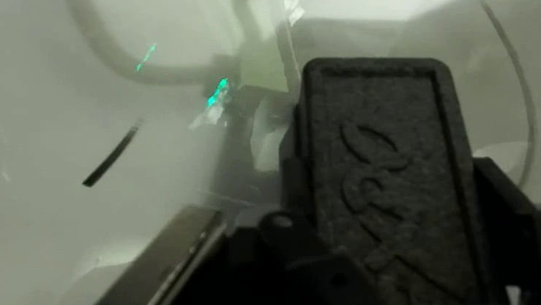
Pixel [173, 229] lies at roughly 0.119 m from the camera.
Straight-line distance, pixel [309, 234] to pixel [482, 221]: 0.057 m.
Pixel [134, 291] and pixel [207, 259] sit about 0.017 m from each other.
